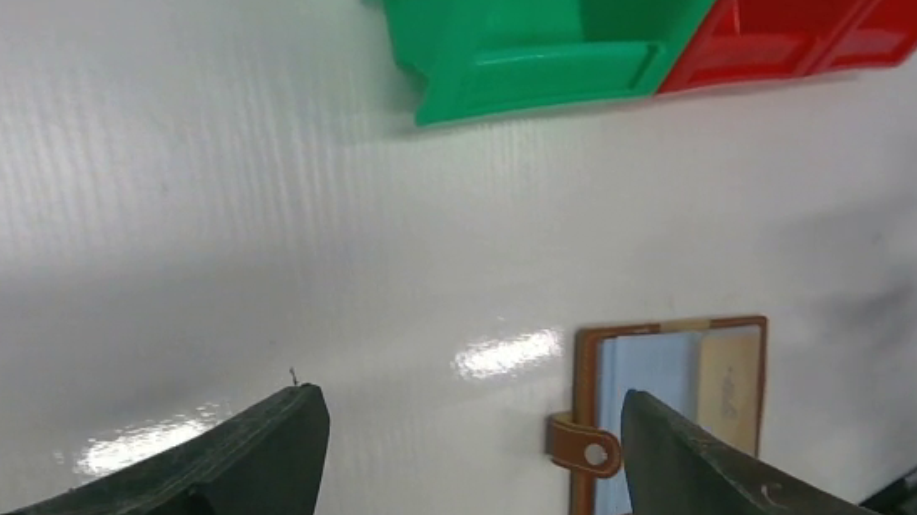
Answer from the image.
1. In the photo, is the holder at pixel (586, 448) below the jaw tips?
Yes.
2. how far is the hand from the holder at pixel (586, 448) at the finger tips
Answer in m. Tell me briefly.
About 0.160 metres straight-line.
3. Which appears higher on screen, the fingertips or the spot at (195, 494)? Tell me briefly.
In the 2D image, the fingertips appear higher than the spot at (195, 494).
